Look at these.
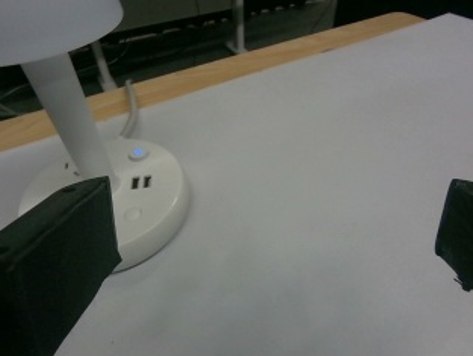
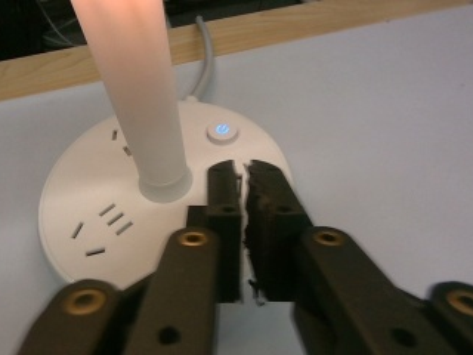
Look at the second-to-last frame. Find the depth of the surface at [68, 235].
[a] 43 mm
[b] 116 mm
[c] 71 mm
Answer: [c] 71 mm
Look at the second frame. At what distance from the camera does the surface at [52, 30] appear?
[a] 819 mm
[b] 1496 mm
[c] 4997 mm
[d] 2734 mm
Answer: [b] 1496 mm
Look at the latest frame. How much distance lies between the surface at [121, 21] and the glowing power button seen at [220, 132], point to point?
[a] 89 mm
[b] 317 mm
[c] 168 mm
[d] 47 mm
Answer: [a] 89 mm
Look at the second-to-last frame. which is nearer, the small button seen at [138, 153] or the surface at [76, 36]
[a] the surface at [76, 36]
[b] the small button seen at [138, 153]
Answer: [a] the surface at [76, 36]
